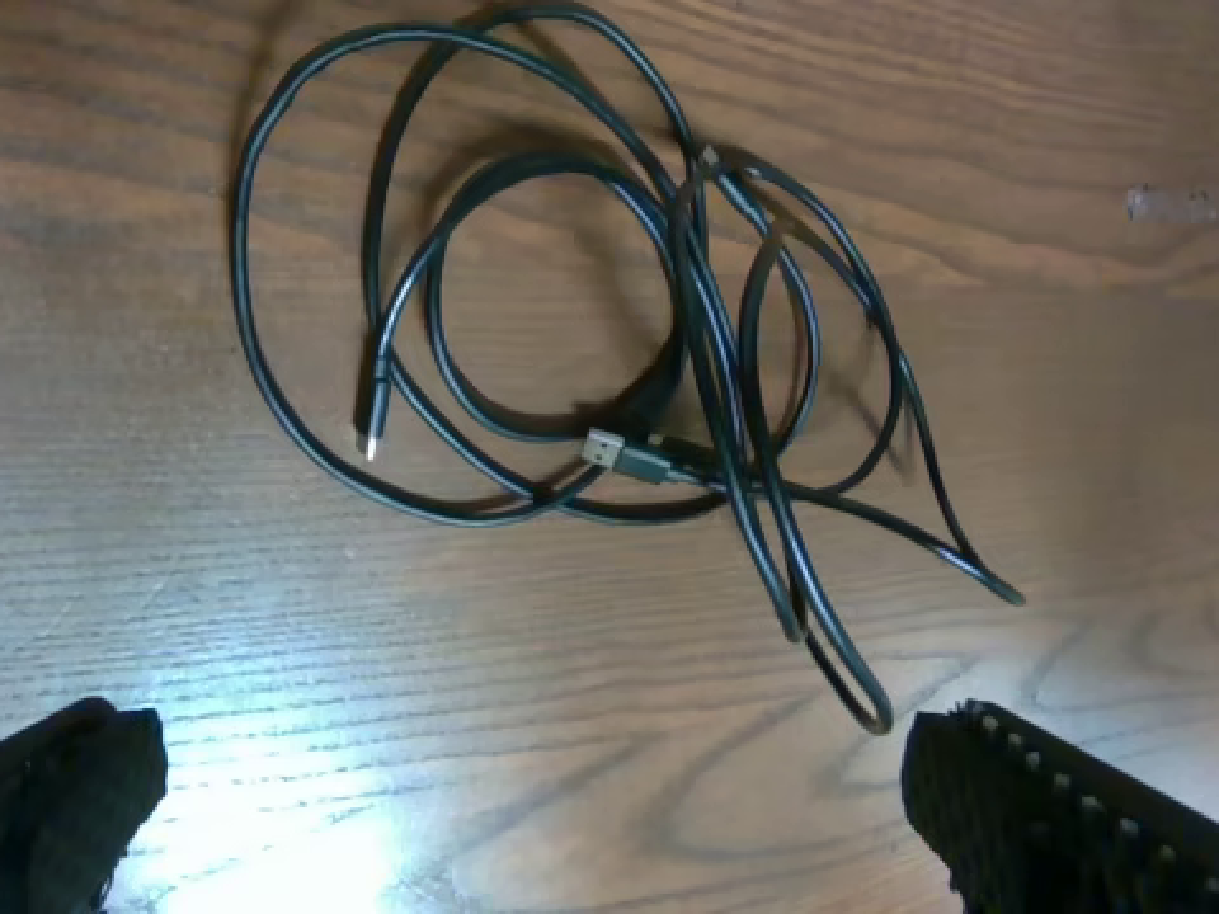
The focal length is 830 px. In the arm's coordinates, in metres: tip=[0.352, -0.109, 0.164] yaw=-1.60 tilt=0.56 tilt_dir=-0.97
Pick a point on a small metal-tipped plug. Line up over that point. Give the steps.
Small metal-tipped plug: pixel (608, 455)
Where the gripper would land: (273, 496)
Offset right in the image ~ 0.106 m
Offset up in the image ~ 0.009 m
Image right, in the arm's axes = (cos(yaw), sin(yaw)) = (cos(-1.60), sin(-1.60)) = (-0.029, -1.000)
Image up, in the arm's axes = (-sin(yaw), cos(yaw)) = (1.000, -0.029)
Move = offset right * image right + offset up * image up = 0.106 * (-0.029, -1.000) + 0.009 * (1.000, -0.029) = (0.006, -0.106) m
Goal = tip + move = (0.352, -0.109) + (0.006, -0.106) = (0.358, -0.215) m
Length of the move = sqrt(0.006**2 + (-0.106)**2) = 0.106 m
Lined up already (within 0.02 m)? 0.106 >= 0.02, so no
